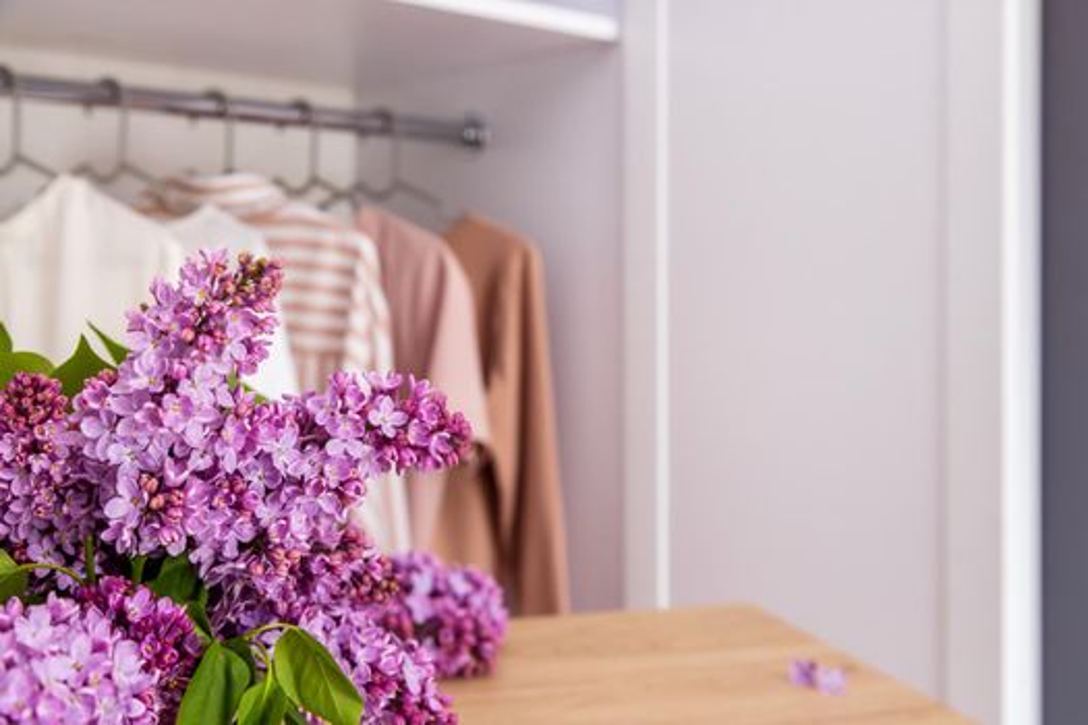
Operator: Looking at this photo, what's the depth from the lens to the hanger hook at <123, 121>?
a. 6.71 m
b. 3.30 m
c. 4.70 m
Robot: b. 3.30 m
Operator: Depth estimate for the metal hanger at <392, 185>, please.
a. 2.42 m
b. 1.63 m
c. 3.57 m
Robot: c. 3.57 m
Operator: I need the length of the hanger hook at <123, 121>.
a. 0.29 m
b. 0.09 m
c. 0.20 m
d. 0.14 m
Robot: d. 0.14 m
